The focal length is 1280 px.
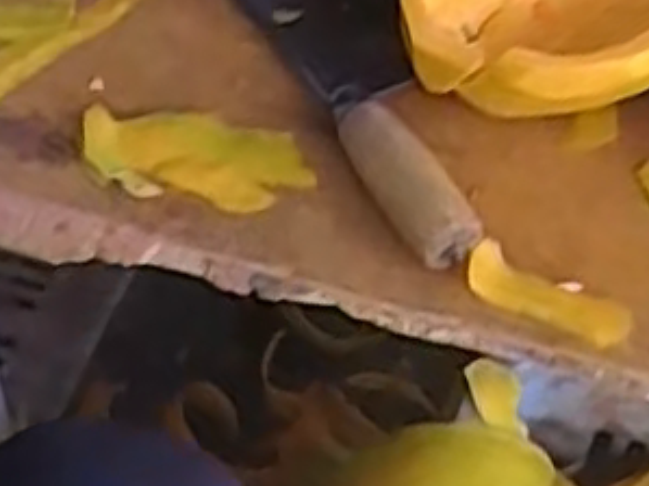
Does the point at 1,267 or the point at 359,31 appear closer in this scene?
the point at 359,31

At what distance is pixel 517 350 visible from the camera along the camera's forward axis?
517mm

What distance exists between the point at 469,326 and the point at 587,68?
120mm

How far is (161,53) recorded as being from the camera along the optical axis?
600 millimetres

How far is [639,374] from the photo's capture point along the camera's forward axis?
50.9 cm

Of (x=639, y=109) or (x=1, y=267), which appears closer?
(x=639, y=109)

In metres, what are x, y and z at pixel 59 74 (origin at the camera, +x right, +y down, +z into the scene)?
(-0.122, -0.077, 0.587)

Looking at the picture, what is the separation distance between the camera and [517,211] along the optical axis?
0.564 m

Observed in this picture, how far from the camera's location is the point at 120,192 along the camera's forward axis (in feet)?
1.795

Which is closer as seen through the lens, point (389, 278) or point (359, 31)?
point (389, 278)

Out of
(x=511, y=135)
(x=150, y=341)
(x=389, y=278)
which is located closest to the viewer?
(x=389, y=278)

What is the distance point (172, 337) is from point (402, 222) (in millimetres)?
384

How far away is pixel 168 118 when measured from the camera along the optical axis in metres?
0.567

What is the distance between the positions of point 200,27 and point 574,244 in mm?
209

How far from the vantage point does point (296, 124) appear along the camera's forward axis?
1.891ft

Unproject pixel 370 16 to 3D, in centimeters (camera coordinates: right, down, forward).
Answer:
(2.2, -10.9, 61.5)

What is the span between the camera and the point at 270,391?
2.895 ft

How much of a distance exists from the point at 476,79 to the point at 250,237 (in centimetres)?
11.7

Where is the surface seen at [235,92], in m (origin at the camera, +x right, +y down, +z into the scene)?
(-0.041, -0.069, 0.583)

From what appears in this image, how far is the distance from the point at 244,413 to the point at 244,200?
14.67 inches

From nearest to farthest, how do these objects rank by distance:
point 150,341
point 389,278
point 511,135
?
point 389,278, point 511,135, point 150,341

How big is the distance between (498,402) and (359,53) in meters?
0.174

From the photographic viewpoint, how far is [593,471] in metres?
0.623
